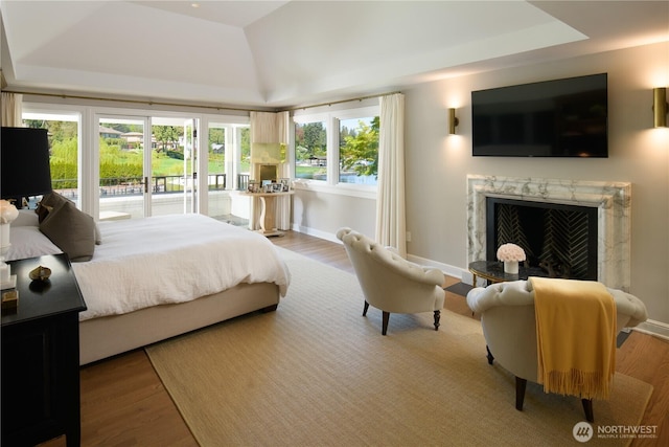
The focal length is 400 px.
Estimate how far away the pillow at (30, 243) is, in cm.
271.1
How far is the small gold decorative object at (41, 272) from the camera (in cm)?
203.7
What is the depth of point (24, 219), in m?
3.312
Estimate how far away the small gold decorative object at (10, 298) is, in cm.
171.1
